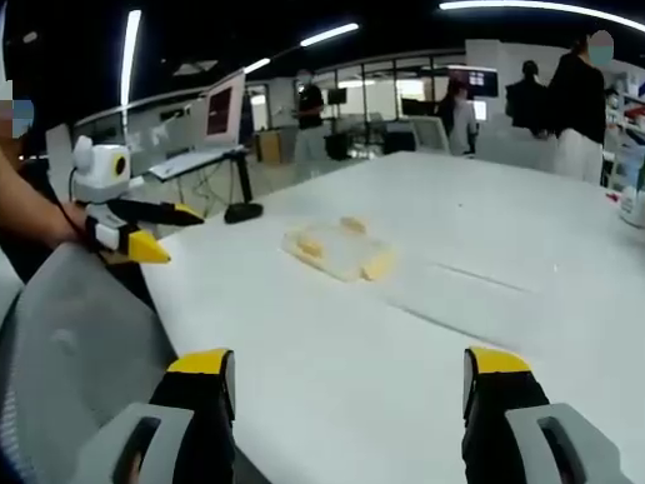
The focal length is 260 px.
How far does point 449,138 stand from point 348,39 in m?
4.253

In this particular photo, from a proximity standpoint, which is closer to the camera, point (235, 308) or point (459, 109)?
point (235, 308)

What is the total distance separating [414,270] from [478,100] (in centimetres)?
321.2

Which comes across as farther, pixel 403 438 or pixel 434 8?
pixel 434 8

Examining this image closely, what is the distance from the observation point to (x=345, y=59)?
4.677 metres

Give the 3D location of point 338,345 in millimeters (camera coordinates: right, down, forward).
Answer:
(14, 107, 258)

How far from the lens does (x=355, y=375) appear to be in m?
0.223

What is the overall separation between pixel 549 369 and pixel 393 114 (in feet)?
18.302

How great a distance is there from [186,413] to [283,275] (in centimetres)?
32.5

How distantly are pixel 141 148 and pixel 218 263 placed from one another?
18.518ft

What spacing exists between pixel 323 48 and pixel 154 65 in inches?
143.40

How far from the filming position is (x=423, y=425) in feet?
0.537

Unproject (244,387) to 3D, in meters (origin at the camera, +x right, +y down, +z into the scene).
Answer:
(-0.078, 0.140, 0.221)

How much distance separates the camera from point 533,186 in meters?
0.617

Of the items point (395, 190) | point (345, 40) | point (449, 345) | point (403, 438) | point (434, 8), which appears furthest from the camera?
point (345, 40)

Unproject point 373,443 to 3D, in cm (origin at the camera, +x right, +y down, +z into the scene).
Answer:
(3.4, 15.7, 15.9)

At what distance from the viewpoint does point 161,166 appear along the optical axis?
74.6 centimetres

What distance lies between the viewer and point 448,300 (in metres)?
0.290

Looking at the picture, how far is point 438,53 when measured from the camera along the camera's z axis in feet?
13.218

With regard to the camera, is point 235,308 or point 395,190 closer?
point 235,308

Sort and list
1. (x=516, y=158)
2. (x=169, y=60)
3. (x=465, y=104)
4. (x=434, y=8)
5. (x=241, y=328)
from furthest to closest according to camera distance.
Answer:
1. (x=169, y=60)
2. (x=434, y=8)
3. (x=465, y=104)
4. (x=516, y=158)
5. (x=241, y=328)

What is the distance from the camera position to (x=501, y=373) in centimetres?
6.9

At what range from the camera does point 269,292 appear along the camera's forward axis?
1.163 feet
